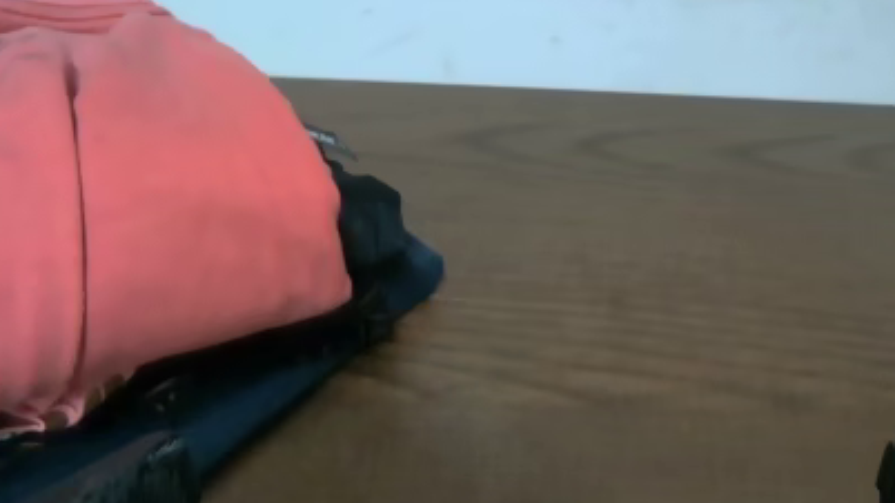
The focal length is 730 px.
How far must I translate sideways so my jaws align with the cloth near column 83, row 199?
It's 4.9 inches to the left.
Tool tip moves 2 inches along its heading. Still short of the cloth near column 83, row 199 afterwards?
Yes
